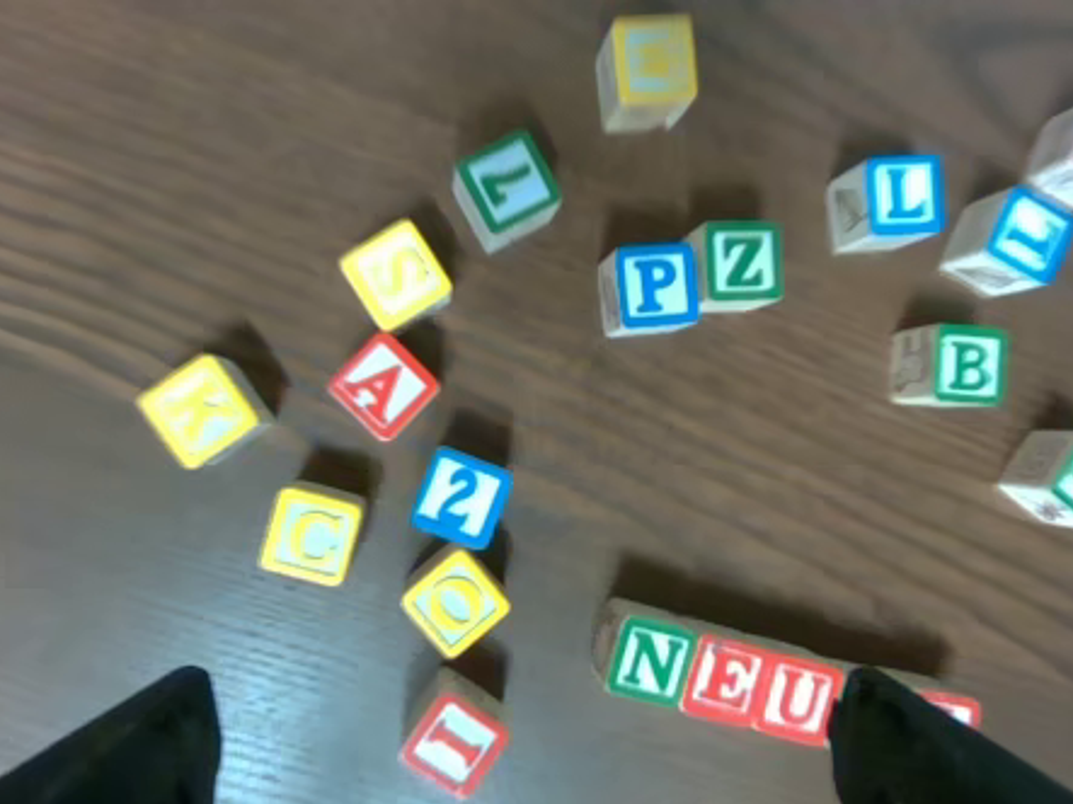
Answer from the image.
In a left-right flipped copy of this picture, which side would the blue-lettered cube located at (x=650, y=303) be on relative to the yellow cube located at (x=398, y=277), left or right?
Left.
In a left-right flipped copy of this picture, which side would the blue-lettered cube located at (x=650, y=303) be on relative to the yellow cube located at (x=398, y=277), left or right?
Left.
